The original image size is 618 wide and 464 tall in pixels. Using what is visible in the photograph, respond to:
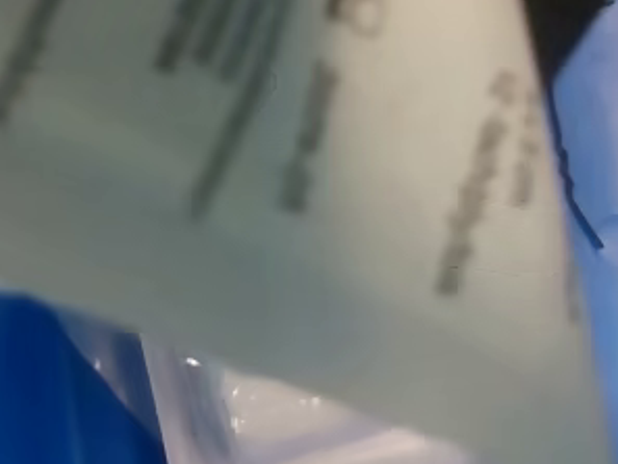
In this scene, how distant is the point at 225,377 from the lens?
0.794 ft

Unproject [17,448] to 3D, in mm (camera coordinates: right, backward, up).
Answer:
(-59, -259, -44)

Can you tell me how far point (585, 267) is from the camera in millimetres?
293

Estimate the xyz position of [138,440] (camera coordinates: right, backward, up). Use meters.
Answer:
(-0.038, -0.288, -0.047)

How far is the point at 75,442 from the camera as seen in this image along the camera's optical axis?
0.289m

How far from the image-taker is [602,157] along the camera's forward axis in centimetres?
29.7

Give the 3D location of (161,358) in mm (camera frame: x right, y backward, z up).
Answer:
(-30, -257, -26)

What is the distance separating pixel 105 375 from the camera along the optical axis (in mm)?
287

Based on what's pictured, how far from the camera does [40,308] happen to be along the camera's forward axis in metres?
0.291

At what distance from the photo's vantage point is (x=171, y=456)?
254 millimetres

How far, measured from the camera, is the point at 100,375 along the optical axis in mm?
291

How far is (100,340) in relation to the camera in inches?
11.30
